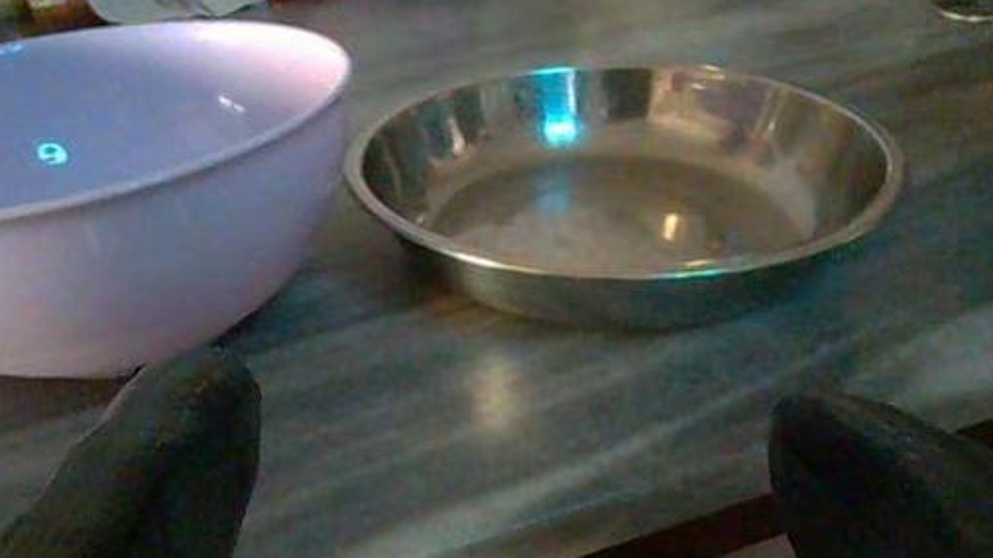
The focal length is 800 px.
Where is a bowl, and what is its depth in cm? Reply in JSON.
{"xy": [632, 195], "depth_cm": 25.7}
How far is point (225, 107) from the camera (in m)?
0.246
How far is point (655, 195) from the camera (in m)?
0.257
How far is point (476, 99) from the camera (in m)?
0.283
